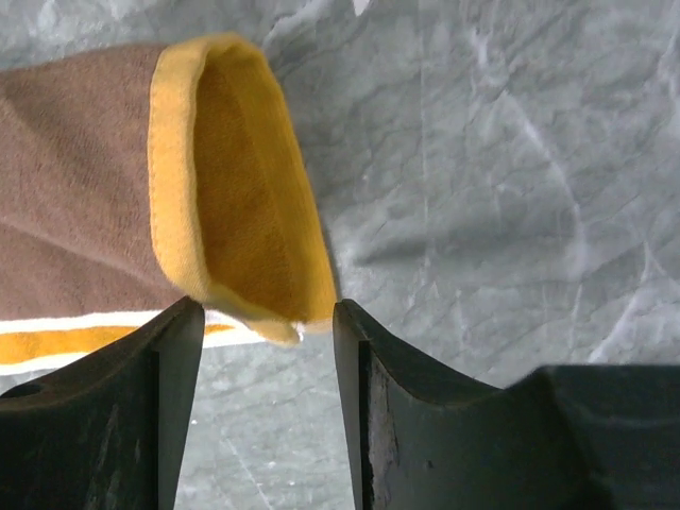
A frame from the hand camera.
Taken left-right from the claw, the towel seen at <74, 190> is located 6.7 cm left.
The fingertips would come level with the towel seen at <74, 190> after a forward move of 3.6 cm.
